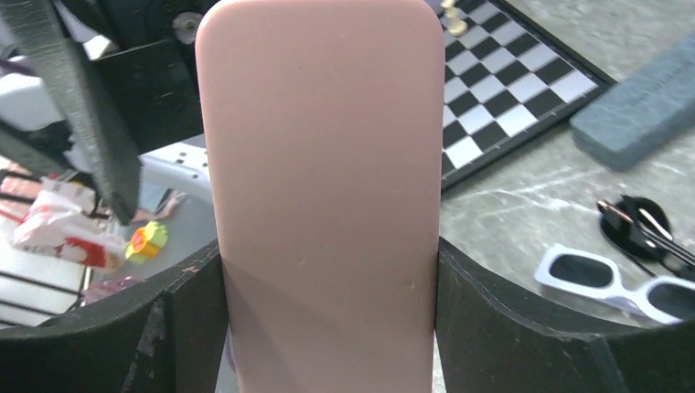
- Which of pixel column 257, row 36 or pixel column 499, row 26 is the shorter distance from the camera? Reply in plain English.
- Pixel column 257, row 36 and pixel column 499, row 26 differ in depth, and the closer of them is pixel column 257, row 36.
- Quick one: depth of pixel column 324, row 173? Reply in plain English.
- From the viewpoint of this photo, pixel column 324, row 173 is 11.6 cm away.
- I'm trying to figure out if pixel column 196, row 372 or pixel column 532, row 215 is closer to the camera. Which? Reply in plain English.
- Looking at pixel column 196, row 372 and pixel column 532, row 215, the camera sits closer to pixel column 196, row 372.
